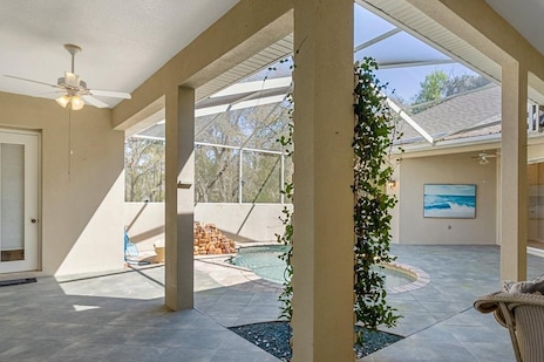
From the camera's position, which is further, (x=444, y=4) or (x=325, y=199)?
(x=444, y=4)

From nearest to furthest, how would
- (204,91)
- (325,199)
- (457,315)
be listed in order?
(325,199) → (457,315) → (204,91)

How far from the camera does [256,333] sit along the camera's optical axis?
3226mm

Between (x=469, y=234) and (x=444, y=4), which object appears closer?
(x=444, y=4)

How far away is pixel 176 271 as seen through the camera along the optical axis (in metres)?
3.96

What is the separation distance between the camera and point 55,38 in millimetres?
3754

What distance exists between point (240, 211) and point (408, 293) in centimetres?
724

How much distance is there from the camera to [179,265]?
397cm

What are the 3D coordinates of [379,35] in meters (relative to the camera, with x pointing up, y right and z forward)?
(2.19, 1.63, 5.41)

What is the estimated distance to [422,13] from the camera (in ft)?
11.0

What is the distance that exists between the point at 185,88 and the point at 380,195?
2.68 metres

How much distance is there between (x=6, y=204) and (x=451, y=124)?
31.9 ft

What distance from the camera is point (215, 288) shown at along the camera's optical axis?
16.1ft

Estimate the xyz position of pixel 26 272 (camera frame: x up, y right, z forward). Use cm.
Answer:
(-148, -393, 566)

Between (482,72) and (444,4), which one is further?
(482,72)

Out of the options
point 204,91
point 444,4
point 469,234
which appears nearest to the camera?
point 444,4

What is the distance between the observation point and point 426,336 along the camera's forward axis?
10.0 ft

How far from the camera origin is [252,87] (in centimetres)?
716

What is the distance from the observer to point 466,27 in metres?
3.32

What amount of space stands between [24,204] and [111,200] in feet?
4.18

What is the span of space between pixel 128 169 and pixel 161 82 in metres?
5.54

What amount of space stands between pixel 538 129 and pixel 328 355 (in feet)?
23.5

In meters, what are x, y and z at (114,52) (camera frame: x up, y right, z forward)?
(1.42, -1.74, 4.06)
